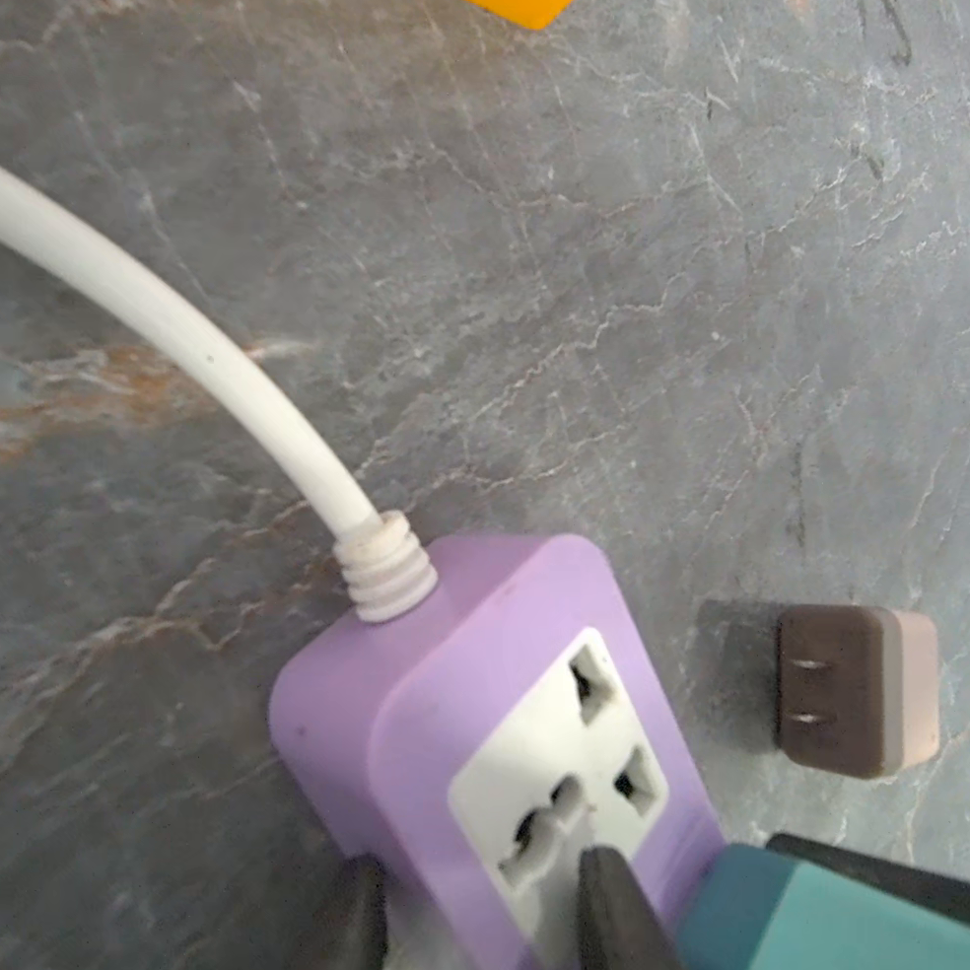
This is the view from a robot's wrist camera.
Input: In a right-to-left scan of the image, is the loose brown-and-beige plug met after or before the midpoint?
Output: before
Input: If the right half of the photo were blacked out, could you still see the loose brown-and-beige plug?
Output: no
